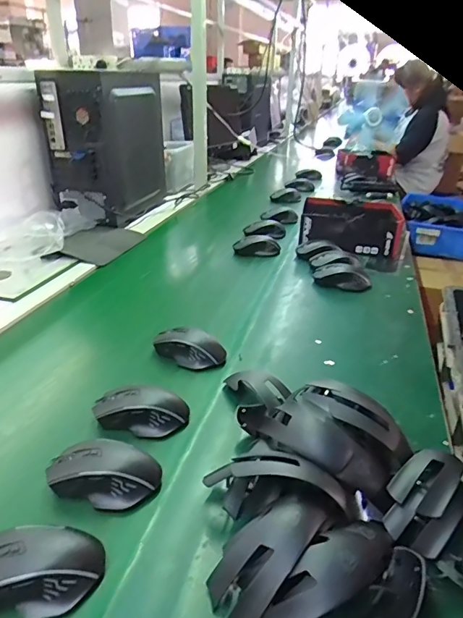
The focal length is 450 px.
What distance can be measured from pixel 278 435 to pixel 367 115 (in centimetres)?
196.6

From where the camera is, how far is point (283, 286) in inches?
38.00

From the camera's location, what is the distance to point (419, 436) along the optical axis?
560mm

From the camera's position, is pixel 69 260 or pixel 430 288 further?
pixel 430 288

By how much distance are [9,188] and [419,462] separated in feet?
3.640

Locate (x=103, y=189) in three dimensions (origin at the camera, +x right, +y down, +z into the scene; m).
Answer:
(-0.336, -0.313, 1.179)

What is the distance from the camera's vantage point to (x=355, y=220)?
104.3cm

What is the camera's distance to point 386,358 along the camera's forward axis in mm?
696

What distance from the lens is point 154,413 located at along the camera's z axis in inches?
21.52

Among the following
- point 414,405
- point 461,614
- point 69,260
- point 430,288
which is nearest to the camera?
point 461,614

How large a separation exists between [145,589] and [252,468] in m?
0.135

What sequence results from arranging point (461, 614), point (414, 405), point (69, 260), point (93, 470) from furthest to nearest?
point (69, 260) → point (414, 405) → point (93, 470) → point (461, 614)

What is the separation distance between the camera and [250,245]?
43.09 inches

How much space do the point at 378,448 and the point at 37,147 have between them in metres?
1.115

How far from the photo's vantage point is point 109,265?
3.328 feet

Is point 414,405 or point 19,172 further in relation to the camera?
point 19,172

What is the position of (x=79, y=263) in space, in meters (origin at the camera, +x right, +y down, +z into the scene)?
(-0.341, -0.103, 1.008)

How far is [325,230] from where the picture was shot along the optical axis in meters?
1.121

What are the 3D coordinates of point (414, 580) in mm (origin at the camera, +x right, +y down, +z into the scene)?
(138, 204, 338)

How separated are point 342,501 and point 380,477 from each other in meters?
0.068

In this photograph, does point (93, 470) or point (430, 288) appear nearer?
point (93, 470)

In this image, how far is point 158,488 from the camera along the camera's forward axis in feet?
1.556

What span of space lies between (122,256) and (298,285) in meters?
0.414
